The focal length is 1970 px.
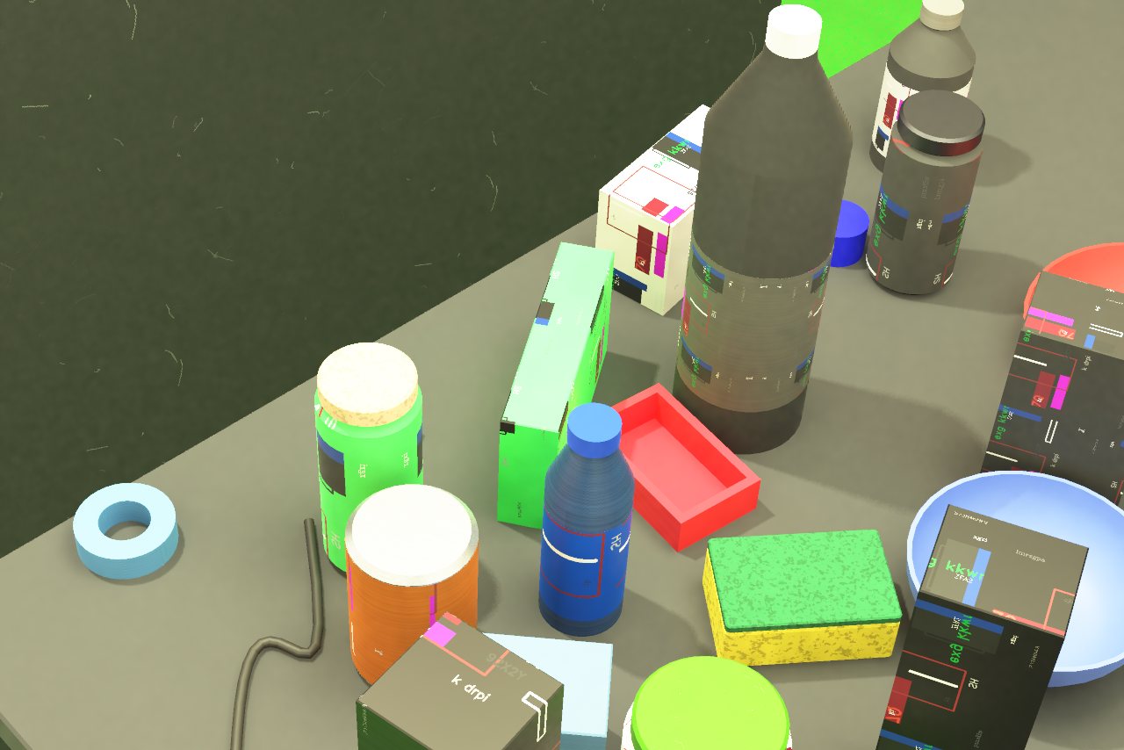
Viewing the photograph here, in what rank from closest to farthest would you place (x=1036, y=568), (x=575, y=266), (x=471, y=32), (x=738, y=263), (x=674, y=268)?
1. (x=1036, y=568)
2. (x=738, y=263)
3. (x=575, y=266)
4. (x=674, y=268)
5. (x=471, y=32)

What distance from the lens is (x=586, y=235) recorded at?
4.719ft

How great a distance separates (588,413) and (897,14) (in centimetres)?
221.6

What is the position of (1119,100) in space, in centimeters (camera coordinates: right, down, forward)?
(44.8, -22.1, 158.4)

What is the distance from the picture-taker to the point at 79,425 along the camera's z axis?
65.32 inches

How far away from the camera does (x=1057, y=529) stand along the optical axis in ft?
4.018

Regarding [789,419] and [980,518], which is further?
[789,419]

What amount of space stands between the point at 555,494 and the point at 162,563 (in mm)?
263

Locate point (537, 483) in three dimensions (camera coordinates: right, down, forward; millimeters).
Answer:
(-15, 66, 1207)

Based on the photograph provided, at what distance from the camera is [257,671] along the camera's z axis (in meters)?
1.151

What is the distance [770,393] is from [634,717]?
0.304 m

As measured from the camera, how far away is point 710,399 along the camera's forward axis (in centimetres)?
126.3

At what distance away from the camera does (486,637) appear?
3.065 ft

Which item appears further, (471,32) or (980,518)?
(471,32)

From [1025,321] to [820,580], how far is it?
195mm

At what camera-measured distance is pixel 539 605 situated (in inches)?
46.86

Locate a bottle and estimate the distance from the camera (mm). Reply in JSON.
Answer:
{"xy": [587, 525], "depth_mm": 1107}

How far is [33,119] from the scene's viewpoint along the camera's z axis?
1.439 metres
